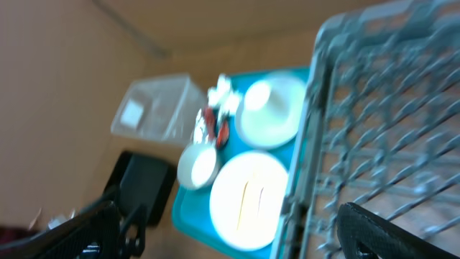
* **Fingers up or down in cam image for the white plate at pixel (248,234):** down
